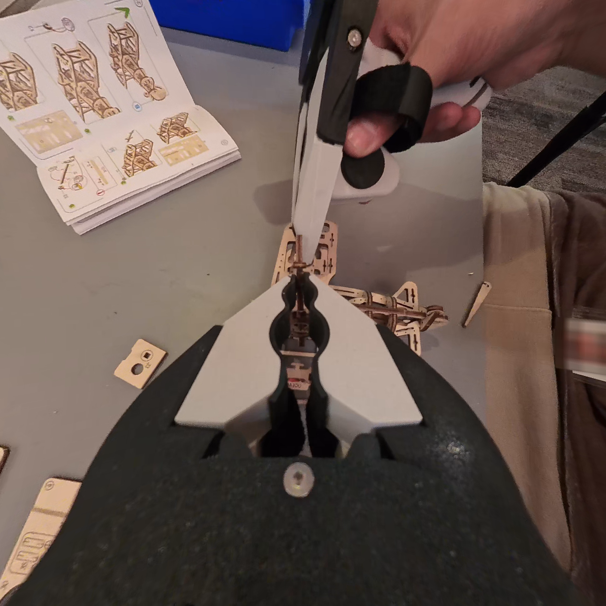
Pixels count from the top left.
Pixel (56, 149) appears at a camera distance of 23.8 cm.
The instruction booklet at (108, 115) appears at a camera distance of 24.8 cm.
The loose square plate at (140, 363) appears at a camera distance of 18.7 cm.
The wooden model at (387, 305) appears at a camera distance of 17.6 cm.
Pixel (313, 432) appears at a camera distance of 18.1 cm.
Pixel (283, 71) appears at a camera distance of 31.6 cm.
